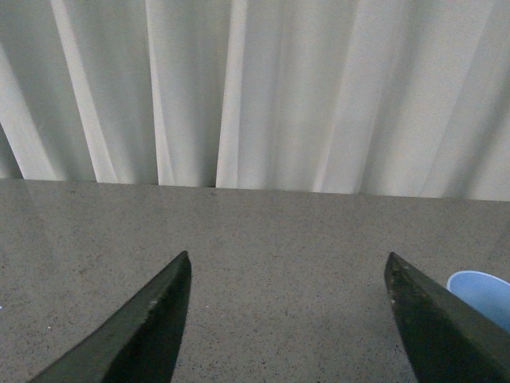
I'm aiming for the blue cup seen at 482,290: left or right from here?
A) left
B) right
B
vertical gripper-frame offset to the blue cup seen at 482,290?
A) up 18 cm
B) down 18 cm
B
From the tips of the fingers, how far forward along the approach axis is the blue cup seen at 482,290?
A) 3 cm
B) 6 cm
C) 15 cm
D) 9 cm
C
